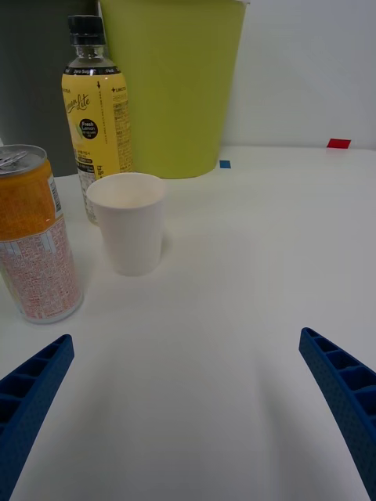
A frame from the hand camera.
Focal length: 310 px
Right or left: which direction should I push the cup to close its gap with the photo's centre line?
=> right
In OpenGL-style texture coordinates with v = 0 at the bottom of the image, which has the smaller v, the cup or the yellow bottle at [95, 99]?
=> the cup
